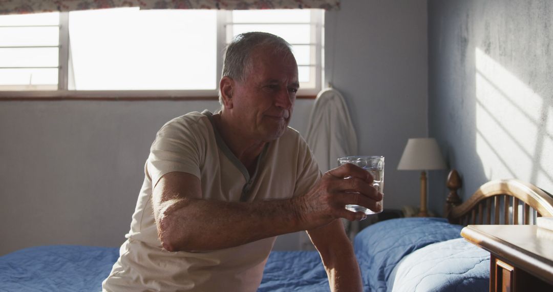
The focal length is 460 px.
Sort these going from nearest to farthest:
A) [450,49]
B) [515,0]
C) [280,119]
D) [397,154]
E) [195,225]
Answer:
[195,225] < [280,119] < [515,0] < [450,49] < [397,154]

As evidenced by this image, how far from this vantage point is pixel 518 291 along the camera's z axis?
0.94 m

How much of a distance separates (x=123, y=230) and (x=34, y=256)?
4.05 ft

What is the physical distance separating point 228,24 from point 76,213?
198cm

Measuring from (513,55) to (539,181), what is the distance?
59 cm

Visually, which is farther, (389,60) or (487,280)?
(389,60)

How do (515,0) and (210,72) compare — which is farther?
(210,72)

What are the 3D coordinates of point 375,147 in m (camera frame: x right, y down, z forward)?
(0.79, 0.01, 3.68)

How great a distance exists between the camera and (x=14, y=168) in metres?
3.75

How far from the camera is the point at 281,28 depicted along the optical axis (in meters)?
3.79

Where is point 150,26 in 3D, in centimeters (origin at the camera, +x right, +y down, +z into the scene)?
(-104, -99, 381)

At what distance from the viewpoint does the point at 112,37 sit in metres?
3.86

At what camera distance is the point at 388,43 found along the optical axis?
3.69 m

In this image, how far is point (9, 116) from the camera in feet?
12.3

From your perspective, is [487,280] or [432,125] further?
[432,125]

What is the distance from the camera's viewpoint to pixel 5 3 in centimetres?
373

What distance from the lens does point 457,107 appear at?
2.90 meters

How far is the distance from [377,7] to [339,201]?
3219 millimetres

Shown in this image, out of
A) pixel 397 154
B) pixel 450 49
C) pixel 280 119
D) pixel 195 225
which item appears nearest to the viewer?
pixel 195 225

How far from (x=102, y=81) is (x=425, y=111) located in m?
2.67

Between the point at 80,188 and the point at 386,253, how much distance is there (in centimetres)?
266

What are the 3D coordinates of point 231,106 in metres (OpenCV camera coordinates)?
(-0.13, -0.11, 1.33)

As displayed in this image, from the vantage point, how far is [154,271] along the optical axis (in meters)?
1.23
